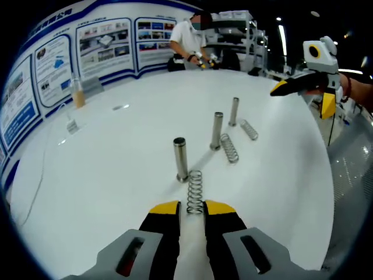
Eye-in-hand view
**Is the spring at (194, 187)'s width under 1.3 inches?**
yes

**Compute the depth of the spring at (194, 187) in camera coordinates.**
5.4 inches

